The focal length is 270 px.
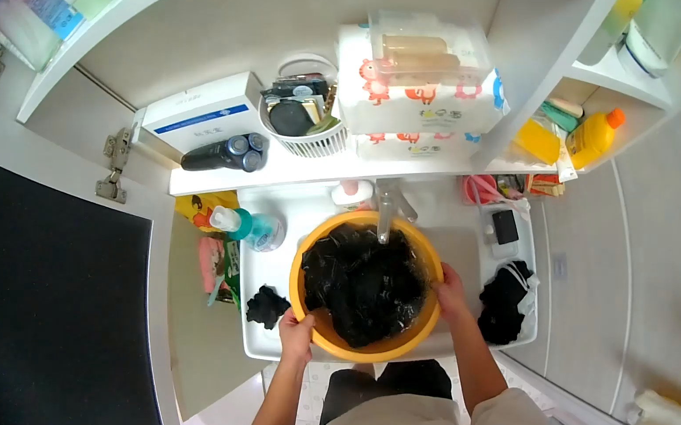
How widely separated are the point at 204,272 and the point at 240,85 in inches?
35.10

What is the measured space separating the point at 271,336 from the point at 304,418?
104.9 cm

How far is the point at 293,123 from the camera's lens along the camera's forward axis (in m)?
0.33

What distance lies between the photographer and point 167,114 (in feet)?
1.00

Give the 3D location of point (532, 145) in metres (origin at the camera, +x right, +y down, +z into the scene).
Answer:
(0.275, -0.096, 0.310)

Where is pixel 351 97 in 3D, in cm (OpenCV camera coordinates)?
(0.8, -9.6, 21.2)

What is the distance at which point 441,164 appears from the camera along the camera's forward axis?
0.35 meters

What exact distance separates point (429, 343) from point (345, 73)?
69.4 cm

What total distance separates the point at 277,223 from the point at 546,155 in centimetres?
60.5

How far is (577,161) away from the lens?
0.950 ft

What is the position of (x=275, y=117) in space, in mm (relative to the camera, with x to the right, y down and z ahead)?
(-82, -119, 322)

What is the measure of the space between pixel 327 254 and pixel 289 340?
0.21 metres

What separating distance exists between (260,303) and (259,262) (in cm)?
11.3

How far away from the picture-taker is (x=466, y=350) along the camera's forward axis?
434 millimetres

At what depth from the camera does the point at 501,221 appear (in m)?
0.61

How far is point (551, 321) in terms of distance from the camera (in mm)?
508

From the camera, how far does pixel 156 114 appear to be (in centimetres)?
31.0

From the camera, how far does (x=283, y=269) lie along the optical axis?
0.72m
